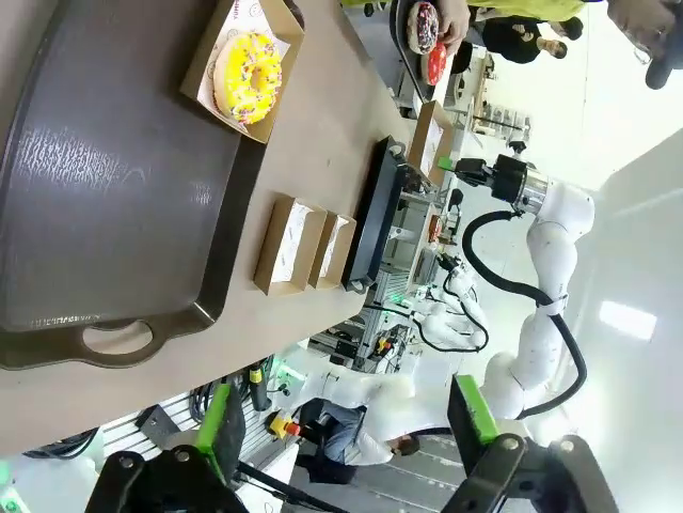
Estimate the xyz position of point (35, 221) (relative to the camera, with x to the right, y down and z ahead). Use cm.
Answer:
(-21.6, -2.8, 21.2)

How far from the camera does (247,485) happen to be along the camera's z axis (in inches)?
39.03

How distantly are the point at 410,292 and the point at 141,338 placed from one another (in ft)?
8.43

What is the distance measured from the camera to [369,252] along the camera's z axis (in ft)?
3.48

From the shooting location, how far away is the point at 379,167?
34.53 inches

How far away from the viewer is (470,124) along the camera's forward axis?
3919mm

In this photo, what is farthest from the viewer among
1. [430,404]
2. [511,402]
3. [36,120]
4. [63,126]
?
[430,404]

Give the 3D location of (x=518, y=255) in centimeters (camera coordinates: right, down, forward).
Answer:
(221.8, -7.0, 447.9)

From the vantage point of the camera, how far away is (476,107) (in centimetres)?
390.8

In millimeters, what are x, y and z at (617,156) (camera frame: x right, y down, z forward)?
(3234, -1225, 3574)

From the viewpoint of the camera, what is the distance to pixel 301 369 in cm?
108.1

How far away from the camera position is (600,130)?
3719 millimetres

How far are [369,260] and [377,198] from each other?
19.3 cm

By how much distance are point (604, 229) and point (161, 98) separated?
403.0cm

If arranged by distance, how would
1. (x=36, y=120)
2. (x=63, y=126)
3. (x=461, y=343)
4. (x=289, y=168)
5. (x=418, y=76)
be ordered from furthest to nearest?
1. (x=461, y=343)
2. (x=418, y=76)
3. (x=289, y=168)
4. (x=63, y=126)
5. (x=36, y=120)

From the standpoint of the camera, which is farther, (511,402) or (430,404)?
(430,404)

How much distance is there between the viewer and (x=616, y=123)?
3579mm

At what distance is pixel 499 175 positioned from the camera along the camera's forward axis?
71.2 cm

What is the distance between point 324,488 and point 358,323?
2.12 m

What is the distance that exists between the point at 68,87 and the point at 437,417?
972mm

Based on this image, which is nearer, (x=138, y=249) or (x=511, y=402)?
(x=138, y=249)

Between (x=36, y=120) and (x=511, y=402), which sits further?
(x=511, y=402)

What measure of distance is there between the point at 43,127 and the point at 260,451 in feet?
3.86
